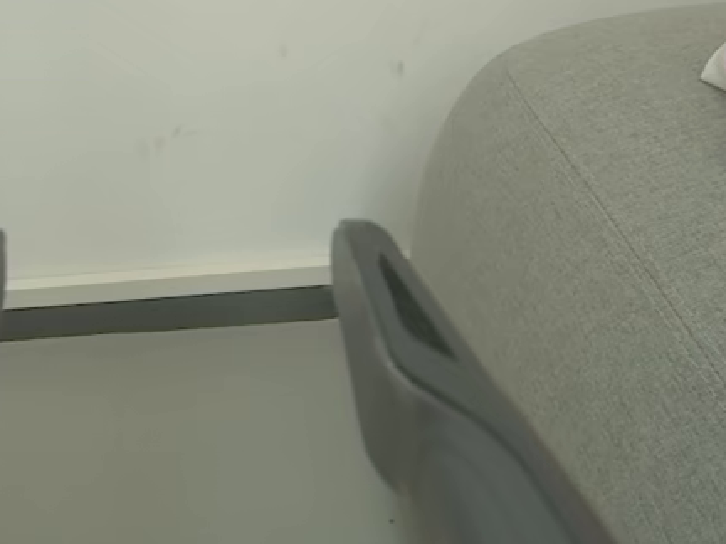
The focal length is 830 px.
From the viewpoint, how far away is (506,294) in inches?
17.17

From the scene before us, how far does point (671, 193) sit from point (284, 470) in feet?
1.262

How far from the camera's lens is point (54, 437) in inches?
26.27

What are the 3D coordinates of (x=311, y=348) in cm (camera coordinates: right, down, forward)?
(-4.8, 6.9, 76.3)

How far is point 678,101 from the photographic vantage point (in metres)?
0.432

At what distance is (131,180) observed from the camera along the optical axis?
2.188 feet

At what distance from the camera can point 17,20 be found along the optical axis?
1.883 feet

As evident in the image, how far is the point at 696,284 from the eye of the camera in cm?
35.0

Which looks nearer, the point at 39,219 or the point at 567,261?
the point at 567,261

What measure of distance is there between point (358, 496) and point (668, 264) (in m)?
0.353

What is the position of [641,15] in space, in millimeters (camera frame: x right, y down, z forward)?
(164, -156, 530)

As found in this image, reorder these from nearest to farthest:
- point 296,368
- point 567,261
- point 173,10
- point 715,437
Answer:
1. point 715,437
2. point 567,261
3. point 173,10
4. point 296,368

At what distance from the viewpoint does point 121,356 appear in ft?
2.444

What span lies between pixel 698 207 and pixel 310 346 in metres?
0.439

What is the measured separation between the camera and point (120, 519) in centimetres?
61.5

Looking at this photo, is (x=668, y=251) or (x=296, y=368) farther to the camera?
(x=296, y=368)

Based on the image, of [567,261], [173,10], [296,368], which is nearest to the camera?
[567,261]

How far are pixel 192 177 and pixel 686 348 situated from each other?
1.445 feet

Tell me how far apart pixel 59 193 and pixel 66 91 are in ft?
0.310

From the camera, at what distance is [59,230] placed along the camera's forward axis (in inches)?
26.86

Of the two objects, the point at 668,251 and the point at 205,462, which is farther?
the point at 205,462

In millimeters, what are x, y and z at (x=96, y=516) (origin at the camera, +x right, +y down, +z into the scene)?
(-203, 188, 615)

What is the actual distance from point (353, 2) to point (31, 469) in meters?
0.448
